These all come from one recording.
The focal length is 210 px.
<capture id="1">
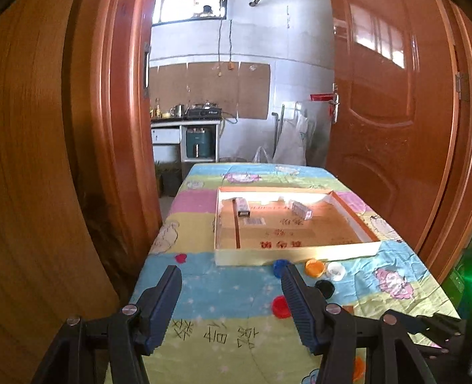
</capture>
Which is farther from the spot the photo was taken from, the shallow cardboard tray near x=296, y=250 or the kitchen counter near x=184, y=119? the kitchen counter
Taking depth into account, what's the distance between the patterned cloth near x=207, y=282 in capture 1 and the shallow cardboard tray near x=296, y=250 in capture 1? 138mm
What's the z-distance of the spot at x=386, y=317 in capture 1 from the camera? 56mm
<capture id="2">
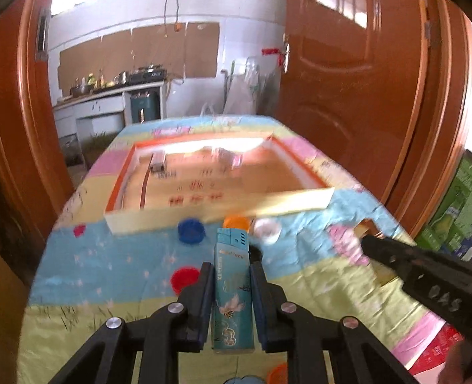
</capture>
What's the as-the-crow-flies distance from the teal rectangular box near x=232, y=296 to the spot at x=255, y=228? 128mm
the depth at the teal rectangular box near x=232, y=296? 101mm
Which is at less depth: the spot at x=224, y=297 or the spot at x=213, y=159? the spot at x=224, y=297
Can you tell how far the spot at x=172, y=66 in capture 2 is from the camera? 1755mm
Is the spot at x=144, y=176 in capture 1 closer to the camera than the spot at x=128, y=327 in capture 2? no
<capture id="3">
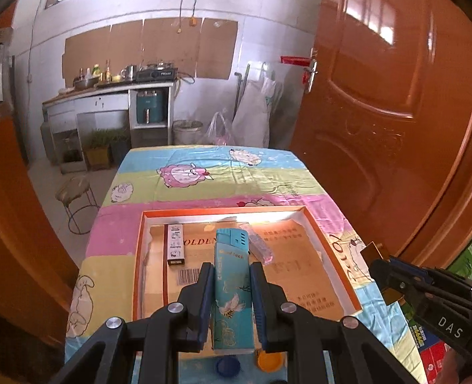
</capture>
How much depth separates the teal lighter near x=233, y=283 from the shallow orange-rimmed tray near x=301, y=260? 201mm
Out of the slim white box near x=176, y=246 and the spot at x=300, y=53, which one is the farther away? the spot at x=300, y=53
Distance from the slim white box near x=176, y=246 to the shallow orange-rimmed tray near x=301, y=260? 202mm
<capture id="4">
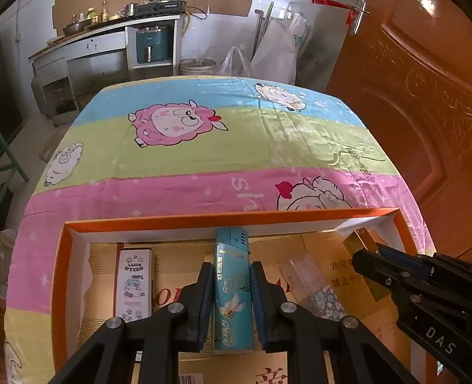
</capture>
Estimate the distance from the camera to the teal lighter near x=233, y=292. 105mm
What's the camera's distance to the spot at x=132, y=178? 180mm
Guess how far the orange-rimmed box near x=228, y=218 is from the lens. 133mm
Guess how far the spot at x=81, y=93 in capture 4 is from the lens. 1162mm
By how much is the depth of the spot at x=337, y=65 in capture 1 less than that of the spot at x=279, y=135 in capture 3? 647mm
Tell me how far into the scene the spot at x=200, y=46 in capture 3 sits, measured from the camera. 1585mm
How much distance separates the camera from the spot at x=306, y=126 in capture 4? 284mm
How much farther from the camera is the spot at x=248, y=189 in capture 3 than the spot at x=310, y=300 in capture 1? 386mm
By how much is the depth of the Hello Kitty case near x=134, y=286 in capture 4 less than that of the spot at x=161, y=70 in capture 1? 1802mm
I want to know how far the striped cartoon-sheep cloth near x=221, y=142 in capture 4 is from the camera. 228mm
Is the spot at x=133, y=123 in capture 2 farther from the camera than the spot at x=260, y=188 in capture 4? yes
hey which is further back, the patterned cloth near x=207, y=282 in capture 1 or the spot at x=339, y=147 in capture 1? the spot at x=339, y=147 in capture 1
